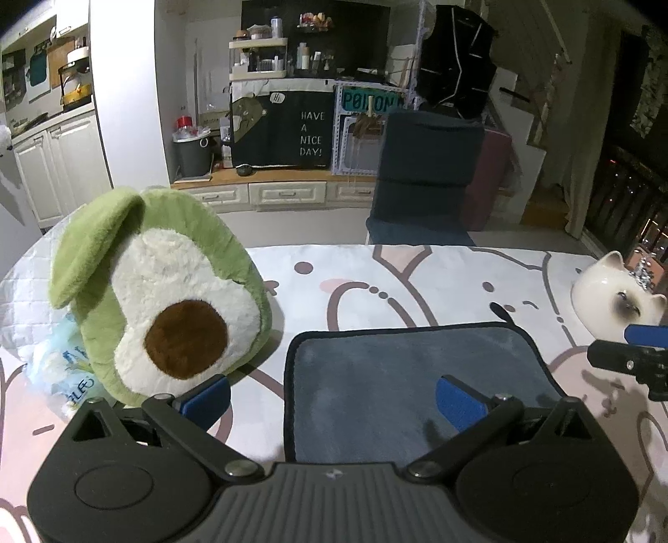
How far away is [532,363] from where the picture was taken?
306 millimetres

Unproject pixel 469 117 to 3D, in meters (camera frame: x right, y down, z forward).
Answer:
(0.844, -1.155, 1.535)

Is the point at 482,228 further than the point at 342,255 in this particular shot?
Yes

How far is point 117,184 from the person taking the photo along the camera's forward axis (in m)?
1.57

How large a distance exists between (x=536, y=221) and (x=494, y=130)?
3.723ft

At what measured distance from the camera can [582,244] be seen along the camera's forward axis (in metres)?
2.14

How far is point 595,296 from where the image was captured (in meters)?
0.34

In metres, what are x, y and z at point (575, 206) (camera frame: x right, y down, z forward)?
(2.198, -0.893, 2.075)

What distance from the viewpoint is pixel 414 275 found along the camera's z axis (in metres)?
0.41

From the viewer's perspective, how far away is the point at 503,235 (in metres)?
2.03

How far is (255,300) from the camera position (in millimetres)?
266

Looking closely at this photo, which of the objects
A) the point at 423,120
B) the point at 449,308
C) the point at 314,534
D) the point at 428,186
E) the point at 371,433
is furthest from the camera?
the point at 428,186

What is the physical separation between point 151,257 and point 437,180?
1051 millimetres

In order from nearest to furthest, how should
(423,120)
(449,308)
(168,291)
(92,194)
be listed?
(168,291)
(449,308)
(423,120)
(92,194)

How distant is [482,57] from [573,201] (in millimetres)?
1655

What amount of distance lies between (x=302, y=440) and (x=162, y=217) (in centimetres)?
21.1

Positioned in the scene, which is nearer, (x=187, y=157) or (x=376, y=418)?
(x=376, y=418)

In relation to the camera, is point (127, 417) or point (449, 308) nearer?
point (127, 417)

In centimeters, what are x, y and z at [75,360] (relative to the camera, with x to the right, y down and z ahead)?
(-22.2, 4.8, 19.8)

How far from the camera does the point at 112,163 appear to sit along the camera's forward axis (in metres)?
1.46

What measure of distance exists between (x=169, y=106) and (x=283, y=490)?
208.7 cm

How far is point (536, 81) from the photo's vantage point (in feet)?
4.38

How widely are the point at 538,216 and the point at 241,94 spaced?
2446 millimetres
